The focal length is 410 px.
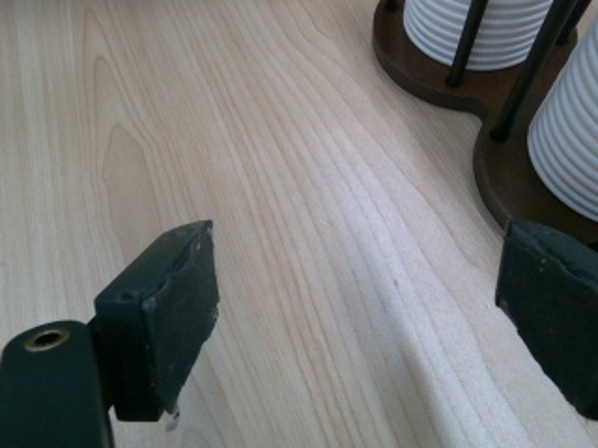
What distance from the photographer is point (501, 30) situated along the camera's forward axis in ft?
0.584

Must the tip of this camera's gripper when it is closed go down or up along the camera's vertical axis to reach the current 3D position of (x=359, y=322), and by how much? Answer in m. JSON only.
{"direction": "down", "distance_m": 0.033}

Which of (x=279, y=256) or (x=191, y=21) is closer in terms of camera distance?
(x=279, y=256)

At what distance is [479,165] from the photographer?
17.7 cm

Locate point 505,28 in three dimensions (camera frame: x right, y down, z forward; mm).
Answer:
(93, -88, 177)

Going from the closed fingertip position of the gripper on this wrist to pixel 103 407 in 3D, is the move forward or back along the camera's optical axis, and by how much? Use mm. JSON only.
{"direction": "back", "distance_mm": 57}

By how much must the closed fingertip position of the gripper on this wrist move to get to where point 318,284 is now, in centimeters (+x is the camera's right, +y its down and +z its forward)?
(-0.7, 1.9, 5.9)

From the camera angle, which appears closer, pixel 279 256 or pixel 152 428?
pixel 152 428

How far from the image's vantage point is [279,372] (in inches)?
6.18

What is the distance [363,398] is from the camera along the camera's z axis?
5.86 inches

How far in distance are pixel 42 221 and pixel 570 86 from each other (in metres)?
0.235

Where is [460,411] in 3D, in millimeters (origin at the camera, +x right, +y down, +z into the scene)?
(58, 68, 142)

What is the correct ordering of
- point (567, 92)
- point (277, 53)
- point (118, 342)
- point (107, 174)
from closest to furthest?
point (118, 342)
point (567, 92)
point (107, 174)
point (277, 53)

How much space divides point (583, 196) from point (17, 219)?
253mm

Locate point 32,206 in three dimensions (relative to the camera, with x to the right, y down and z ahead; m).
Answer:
(-0.130, -0.009, 0.206)

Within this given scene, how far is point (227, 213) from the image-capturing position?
19.1cm

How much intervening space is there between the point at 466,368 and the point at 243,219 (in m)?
0.112

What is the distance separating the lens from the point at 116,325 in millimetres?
66

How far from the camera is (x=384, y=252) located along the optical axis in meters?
0.173

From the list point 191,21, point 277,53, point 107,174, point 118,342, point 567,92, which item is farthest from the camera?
point 191,21

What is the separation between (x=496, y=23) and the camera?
0.174 metres

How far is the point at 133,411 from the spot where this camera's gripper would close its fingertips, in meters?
0.065

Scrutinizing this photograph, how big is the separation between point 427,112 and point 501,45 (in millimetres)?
45

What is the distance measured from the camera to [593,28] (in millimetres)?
131

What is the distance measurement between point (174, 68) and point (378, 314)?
7.14 inches

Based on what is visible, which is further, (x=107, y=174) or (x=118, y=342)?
(x=107, y=174)

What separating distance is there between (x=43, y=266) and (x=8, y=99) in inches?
4.56
